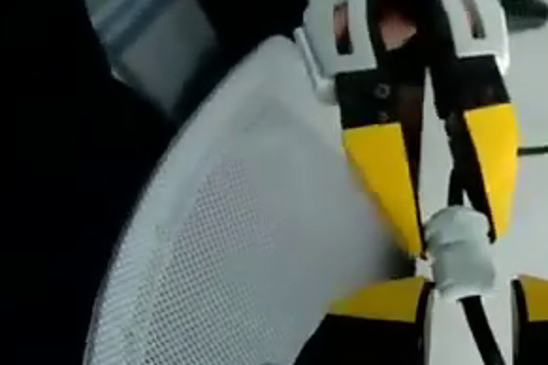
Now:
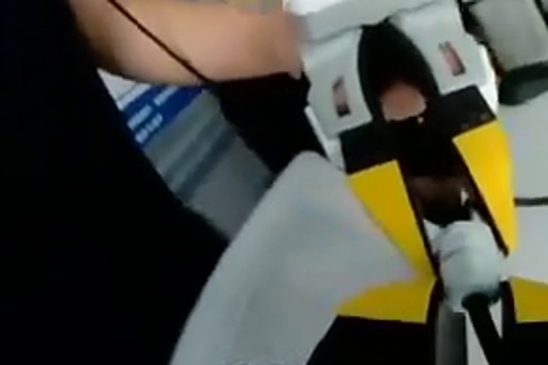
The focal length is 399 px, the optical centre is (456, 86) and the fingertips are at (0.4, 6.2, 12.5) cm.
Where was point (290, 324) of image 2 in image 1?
[237, 224]
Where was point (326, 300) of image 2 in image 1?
[275, 208]
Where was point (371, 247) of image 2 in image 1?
[335, 164]
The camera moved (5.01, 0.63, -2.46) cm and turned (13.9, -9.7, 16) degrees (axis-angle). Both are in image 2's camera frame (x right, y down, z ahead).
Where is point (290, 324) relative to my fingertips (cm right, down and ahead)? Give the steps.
Match in image 1: (237, 224)
Lens distortion: too large to triangulate
Estimated depth ≈ 24.4 cm
Right of the camera ≈ -12.6 cm
Down from the camera ≈ 18.0 cm
Offset = (right, down, depth) - fingertips = (-12.6, 18.0, 24.4) - (0.4, 6.2, 12.5) = (-13.0, 11.8, 11.9) cm
If I closed now, would that point be between the fingertips? no
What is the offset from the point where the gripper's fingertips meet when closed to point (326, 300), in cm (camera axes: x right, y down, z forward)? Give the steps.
Match in image 1: (275, 208)
Lens distortion: significant, but it mostly cancels in the depth
With the camera's turn undone = (275, 208) rotated by (-13.9, 9.7, -16) degrees = (390, 354)
Parallax in x = 390 - 326 = 64 px
Pixels from centre = 390 - 456 = -66 px
Depth = (focal length * move right - pixels from centre * move ahead) / parallax = (399 * 5.01 - (-66) * (-2.46)) / 64 = (1998.99 - 162.36) / 64 = 1836.63 / 64 = 28.7 cm
Right of the camera ≈ -10.9 cm
Down from the camera ≈ 17.8 cm
Offset = (right, down, depth) - fingertips = (-10.9, 17.8, 28.7) - (0.4, 6.2, 12.5) = (-11.3, 11.6, 16.2) cm
If I closed now, would that point be between the fingertips? no
